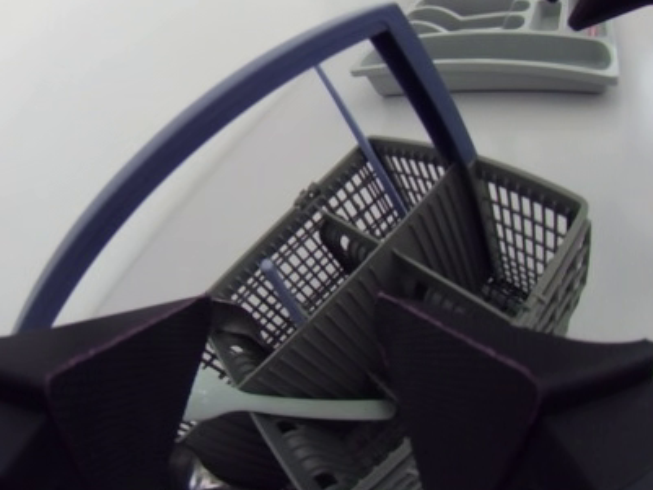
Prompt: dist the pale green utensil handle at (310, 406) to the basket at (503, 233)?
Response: about 138 millimeters

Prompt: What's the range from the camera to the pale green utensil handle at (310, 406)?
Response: about 172 millimeters

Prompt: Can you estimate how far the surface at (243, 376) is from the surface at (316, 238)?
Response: about 111 millimeters

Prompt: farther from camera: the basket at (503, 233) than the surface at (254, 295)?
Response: no

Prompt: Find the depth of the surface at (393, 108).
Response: about 472 millimeters

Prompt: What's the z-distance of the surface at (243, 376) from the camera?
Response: about 172 millimeters

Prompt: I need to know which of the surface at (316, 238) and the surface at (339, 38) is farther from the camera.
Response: the surface at (316, 238)

